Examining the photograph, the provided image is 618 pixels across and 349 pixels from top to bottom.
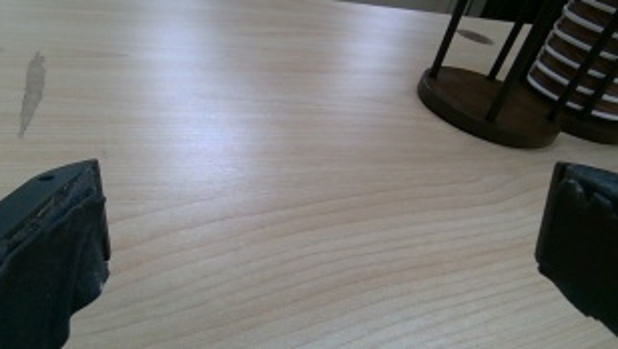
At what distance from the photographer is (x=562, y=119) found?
35.4 cm

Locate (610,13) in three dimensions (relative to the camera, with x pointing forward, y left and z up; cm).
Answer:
(32.2, -21.3, 11.5)

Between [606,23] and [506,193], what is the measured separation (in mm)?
168

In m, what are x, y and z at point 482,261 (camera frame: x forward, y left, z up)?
(0.203, -0.078, -0.039)

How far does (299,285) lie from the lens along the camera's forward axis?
0.541ft

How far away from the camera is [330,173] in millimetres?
229

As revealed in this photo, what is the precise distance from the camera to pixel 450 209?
23.1cm

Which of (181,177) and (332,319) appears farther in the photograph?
(181,177)

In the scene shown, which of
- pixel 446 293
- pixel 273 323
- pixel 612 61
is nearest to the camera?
pixel 273 323

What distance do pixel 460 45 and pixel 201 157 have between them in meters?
0.393

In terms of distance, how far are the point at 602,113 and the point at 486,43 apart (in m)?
0.220

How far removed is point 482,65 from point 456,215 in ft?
0.947

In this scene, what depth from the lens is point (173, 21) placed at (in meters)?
0.351

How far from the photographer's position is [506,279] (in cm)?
19.8

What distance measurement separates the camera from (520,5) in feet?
5.049

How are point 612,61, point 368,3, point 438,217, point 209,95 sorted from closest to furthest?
1. point 438,217
2. point 209,95
3. point 612,61
4. point 368,3

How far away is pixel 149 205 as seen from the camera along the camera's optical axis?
0.580 ft

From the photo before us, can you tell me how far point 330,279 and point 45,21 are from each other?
0.273 meters

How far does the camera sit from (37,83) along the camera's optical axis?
0.228 meters

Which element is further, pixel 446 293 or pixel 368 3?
pixel 368 3

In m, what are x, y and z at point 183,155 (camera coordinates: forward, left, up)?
(0.210, 0.062, 0.009)

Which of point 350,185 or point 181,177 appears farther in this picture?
point 350,185

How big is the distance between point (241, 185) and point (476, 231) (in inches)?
4.62
